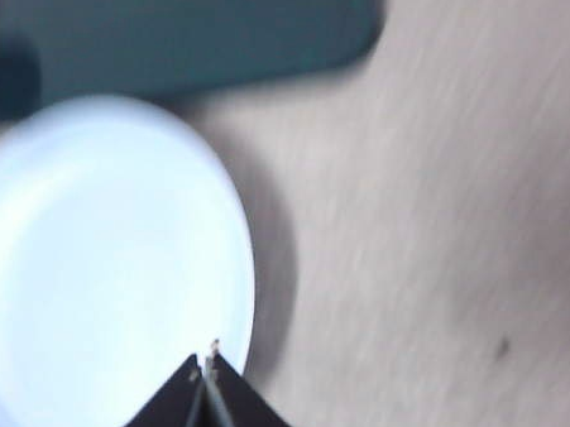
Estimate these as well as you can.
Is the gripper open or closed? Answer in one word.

Closed

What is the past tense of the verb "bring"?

The past tense of "bring" is "brought".

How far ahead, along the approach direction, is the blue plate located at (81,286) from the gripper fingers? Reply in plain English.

About 16.8 centimetres, forward only.

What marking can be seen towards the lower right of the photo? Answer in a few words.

A small dark spot

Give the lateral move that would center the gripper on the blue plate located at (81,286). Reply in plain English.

6.5 centimetres to the left.

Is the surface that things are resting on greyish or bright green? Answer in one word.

Greyish

